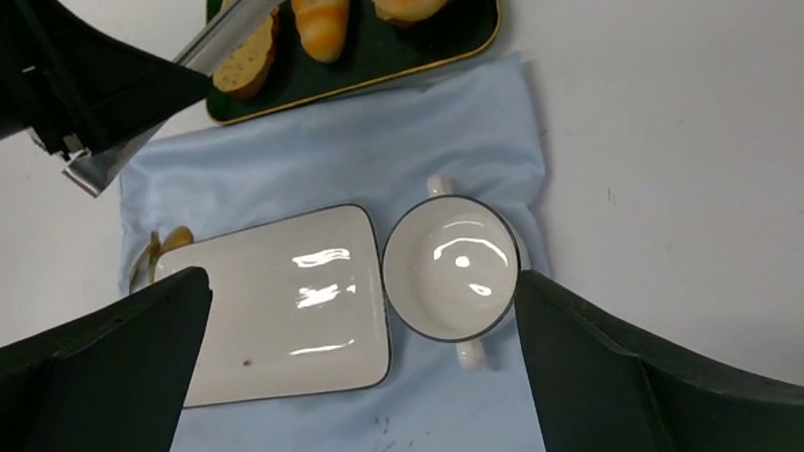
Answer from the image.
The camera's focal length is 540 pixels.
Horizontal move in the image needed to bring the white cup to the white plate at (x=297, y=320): left.
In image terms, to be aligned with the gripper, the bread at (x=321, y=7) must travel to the right.
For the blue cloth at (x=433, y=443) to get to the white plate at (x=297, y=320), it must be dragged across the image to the left.
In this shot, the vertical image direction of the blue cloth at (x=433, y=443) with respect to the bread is down.
